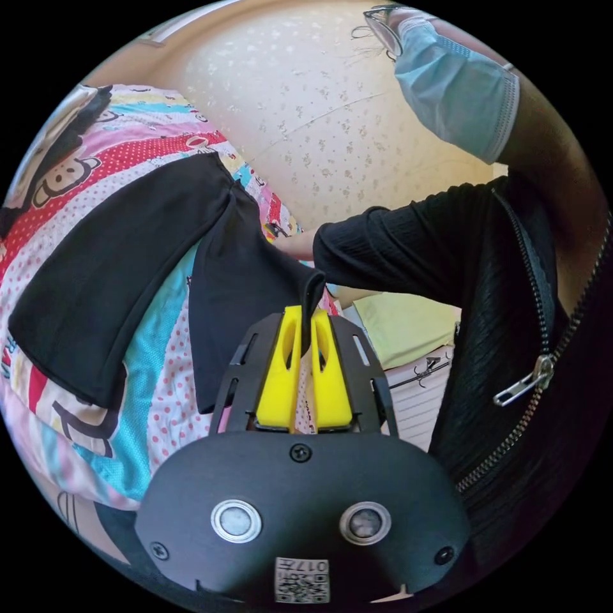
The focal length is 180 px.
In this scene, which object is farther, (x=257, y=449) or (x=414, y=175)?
(x=414, y=175)

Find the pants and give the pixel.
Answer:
(128, 268)

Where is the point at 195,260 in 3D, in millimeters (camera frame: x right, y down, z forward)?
(-272, -127, 372)

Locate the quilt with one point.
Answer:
[159, 389]

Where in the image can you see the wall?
(306, 96)

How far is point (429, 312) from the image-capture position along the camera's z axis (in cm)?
187.2

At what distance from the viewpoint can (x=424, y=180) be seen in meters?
1.16

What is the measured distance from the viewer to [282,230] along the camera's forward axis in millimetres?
1048

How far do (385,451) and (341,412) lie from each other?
23 mm

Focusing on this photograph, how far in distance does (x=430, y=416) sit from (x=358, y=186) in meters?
2.42

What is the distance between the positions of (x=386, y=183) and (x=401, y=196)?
19.9 centimetres

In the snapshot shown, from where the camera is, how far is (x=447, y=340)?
1.71m

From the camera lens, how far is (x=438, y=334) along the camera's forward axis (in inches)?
67.58

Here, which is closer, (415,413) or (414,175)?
(414,175)

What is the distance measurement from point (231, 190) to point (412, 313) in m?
2.10

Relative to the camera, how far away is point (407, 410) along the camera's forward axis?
5.705 ft

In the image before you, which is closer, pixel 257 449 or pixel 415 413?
pixel 257 449

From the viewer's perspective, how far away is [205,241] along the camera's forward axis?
1.315ft

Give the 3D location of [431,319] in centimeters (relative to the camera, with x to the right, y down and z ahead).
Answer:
(142.9, 7.3, 182.1)

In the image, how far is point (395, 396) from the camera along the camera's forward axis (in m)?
1.85
